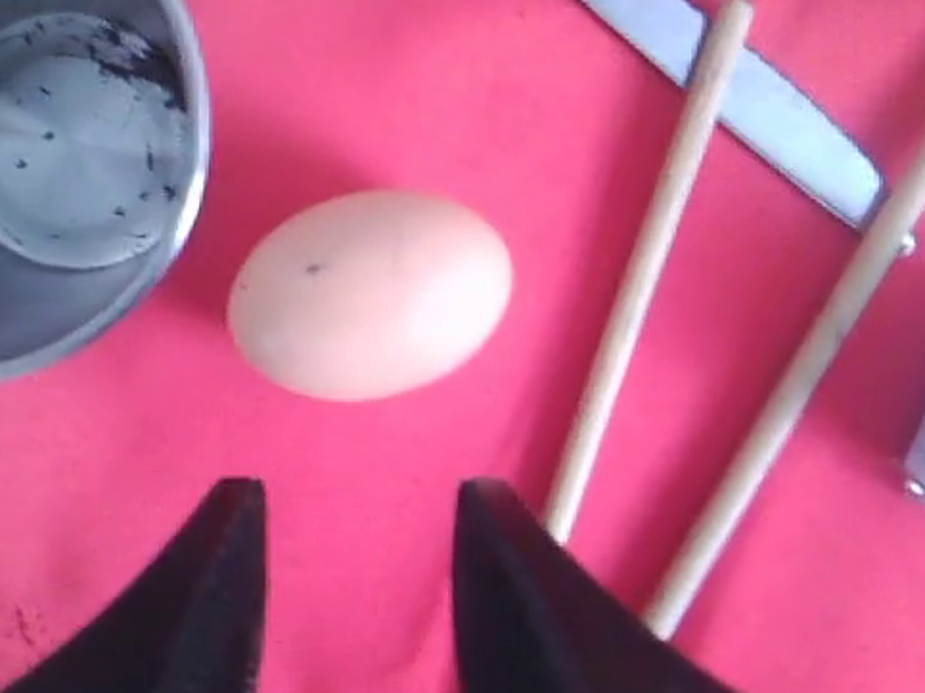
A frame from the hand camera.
### Figure out the three-component gripper-frame offset to the knife at <770, 115>. Give it in cm. Use signs: + is left and down and forward.
(-9.5, -3.3, 11.0)

### In which lateral direction, left or right, does the chopstick at <902, 207> sit relative to the gripper?
right

### Robot, how far up or down in your own frame do you need to shift to line up with the chopstick at <902, 207>? Give it in cm. Count down as positive.
-1.4

### How far must the jaws travel forward to reach the level of the chopstick at <902, 207>? Give it in cm.
10.1

